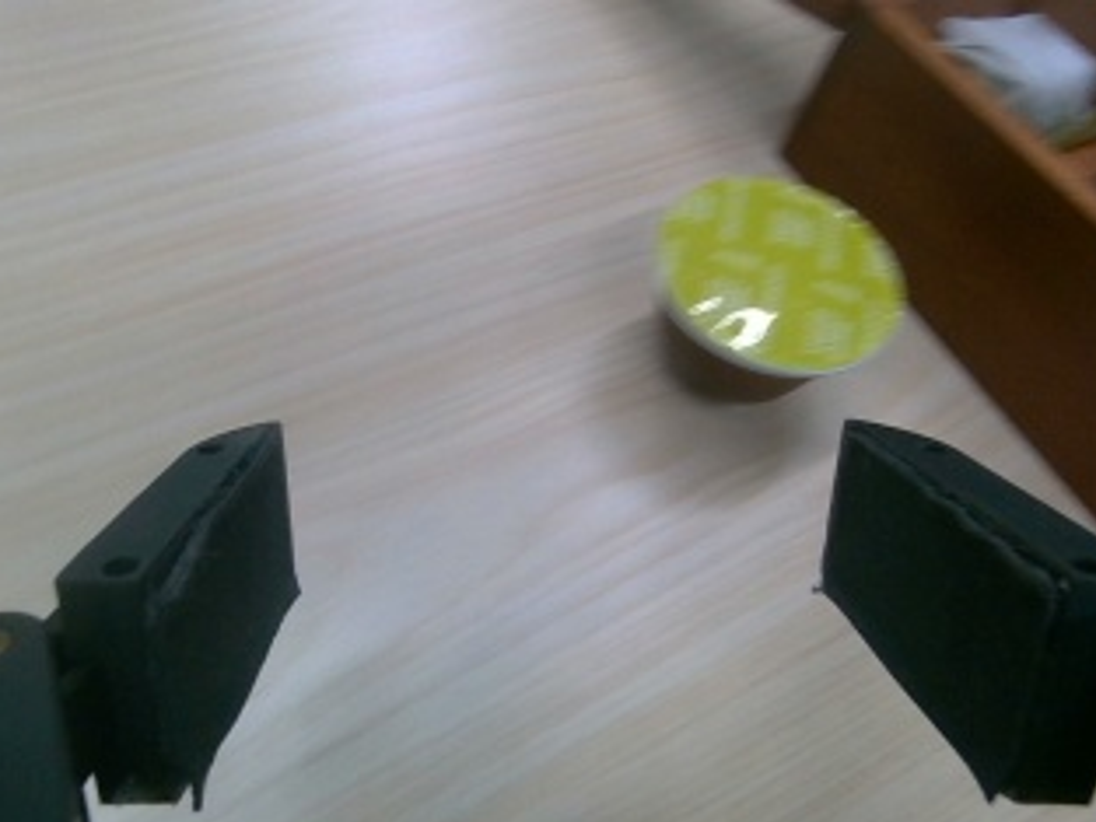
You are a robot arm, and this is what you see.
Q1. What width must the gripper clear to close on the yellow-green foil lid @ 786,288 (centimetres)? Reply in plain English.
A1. In reality, the yellow-green foil lid @ 786,288 is 5.2 cm wide.

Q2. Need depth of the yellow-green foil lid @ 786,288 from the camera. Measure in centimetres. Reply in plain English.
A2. The estimated depth of the yellow-green foil lid @ 786,288 from the camera is 16.1 cm.

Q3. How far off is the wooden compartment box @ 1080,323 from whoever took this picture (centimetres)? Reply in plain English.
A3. The distance between the lens and the wooden compartment box @ 1080,323 is 16.6 cm.

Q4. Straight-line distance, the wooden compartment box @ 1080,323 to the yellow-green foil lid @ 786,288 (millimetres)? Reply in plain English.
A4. The real-world distance between the wooden compartment box @ 1080,323 and the yellow-green foil lid @ 786,288 is approximately 68 mm.

